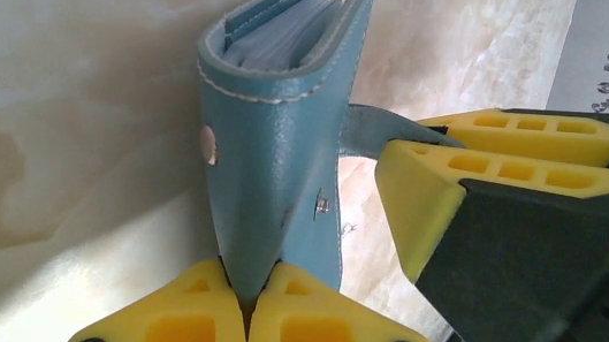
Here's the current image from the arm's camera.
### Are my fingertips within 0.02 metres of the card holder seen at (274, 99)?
nope

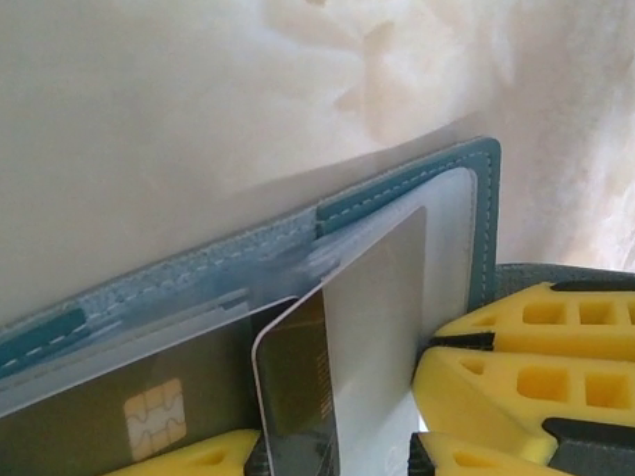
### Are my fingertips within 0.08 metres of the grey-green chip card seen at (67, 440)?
yep

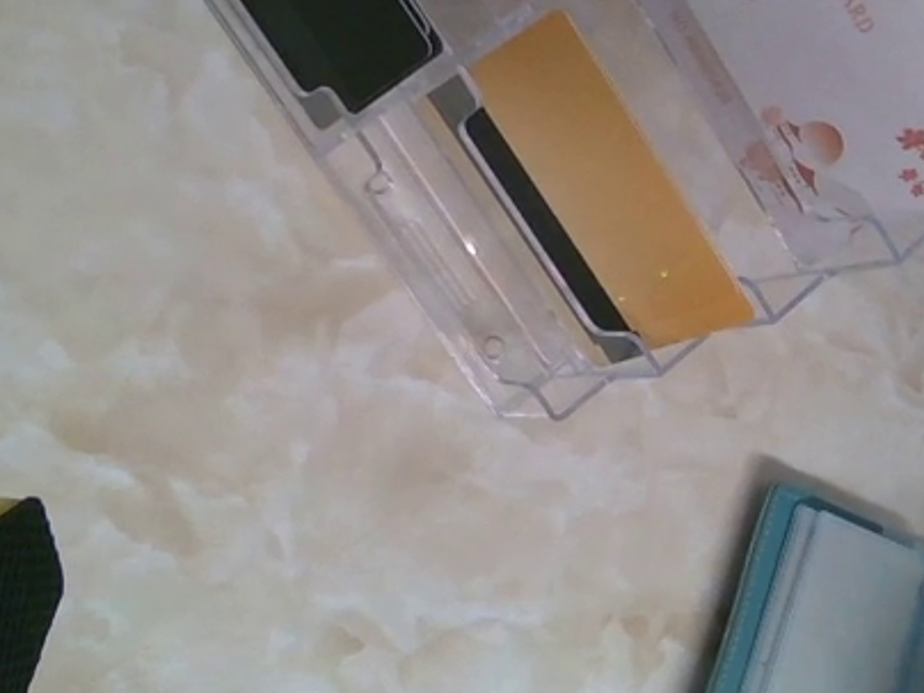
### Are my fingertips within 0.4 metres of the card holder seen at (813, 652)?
yep

